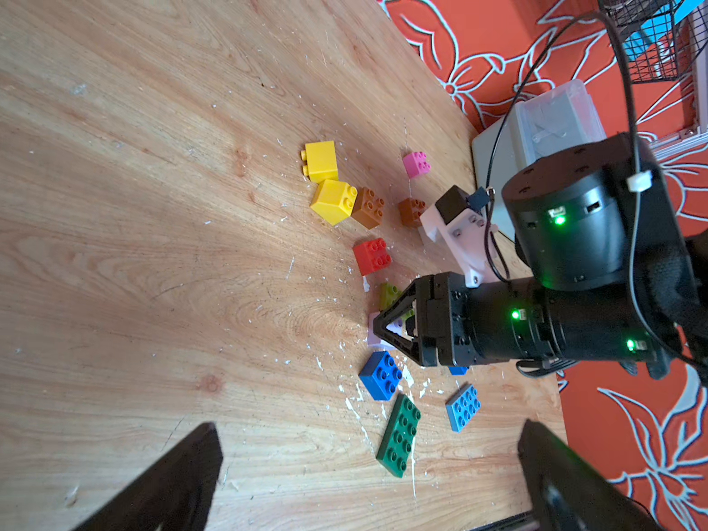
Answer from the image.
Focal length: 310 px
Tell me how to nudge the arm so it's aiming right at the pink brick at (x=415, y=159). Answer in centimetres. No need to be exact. Right by 7 centimetres, up by 1 centimetre.
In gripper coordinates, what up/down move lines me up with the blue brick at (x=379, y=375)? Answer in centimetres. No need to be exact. The gripper should go 13 centimetres down.
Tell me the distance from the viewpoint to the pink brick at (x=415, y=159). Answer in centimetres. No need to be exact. 44 centimetres.
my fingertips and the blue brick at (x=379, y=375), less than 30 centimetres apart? Yes.
